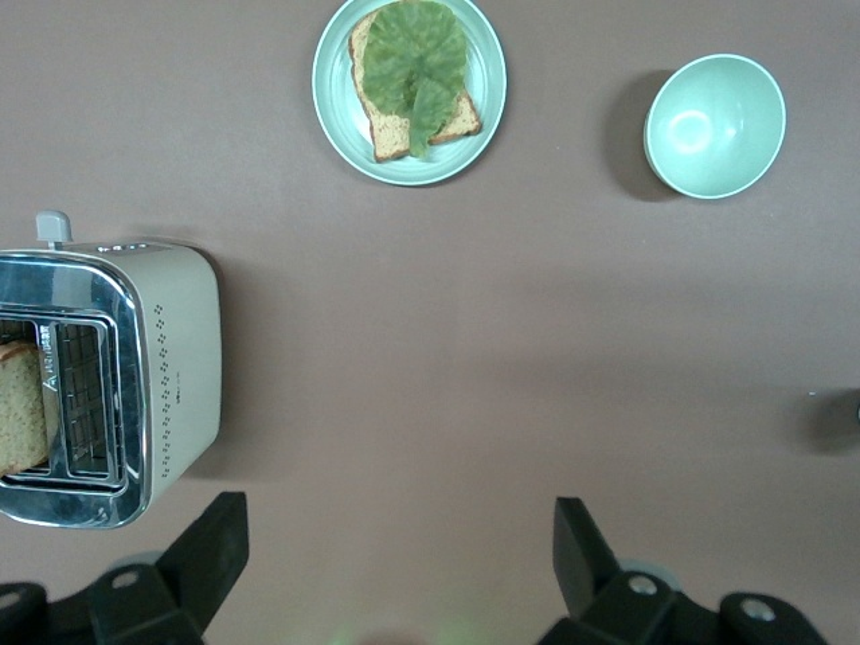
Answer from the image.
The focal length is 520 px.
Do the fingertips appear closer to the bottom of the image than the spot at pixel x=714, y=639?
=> no
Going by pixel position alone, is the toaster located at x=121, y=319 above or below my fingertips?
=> above
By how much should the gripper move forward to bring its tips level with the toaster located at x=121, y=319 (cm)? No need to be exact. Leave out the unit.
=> 27
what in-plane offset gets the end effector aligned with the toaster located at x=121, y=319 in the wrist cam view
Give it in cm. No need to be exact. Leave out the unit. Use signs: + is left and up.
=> (25, 5)
